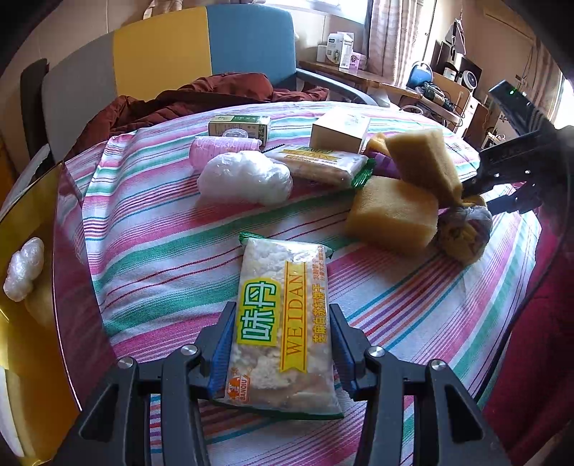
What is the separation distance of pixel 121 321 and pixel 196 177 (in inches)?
5.85

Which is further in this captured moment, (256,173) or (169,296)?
(256,173)

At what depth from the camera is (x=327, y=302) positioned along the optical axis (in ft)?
0.351

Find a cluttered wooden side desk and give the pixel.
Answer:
(362, 73)

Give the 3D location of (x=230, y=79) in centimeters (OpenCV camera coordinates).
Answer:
(-12.3, -40.7, 39.7)

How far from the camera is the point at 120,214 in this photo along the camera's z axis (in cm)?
16.3

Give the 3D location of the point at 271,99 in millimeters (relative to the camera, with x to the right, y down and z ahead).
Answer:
(-27, -372, 449)

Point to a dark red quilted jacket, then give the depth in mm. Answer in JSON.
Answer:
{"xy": [201, 96], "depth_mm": 368}

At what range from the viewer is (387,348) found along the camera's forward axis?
0.113 m

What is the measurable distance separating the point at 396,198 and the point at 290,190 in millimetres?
84

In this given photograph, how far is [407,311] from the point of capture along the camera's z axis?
12.9 cm

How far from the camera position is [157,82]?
0.541 metres

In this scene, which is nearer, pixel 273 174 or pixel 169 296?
pixel 169 296

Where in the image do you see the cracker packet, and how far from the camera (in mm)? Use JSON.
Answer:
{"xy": [282, 322], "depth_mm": 99}

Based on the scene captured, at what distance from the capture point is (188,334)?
11.1 centimetres

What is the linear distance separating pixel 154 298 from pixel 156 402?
65 mm

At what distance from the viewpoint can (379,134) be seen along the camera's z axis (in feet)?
0.776

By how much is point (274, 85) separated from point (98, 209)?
0.896 metres

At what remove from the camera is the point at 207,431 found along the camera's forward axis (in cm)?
7.9

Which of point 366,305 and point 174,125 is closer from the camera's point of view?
point 366,305
